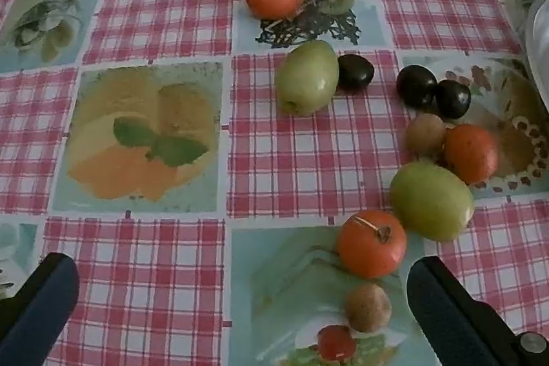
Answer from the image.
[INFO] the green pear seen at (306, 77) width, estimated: 3.8 cm
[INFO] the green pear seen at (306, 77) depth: 23.3 cm
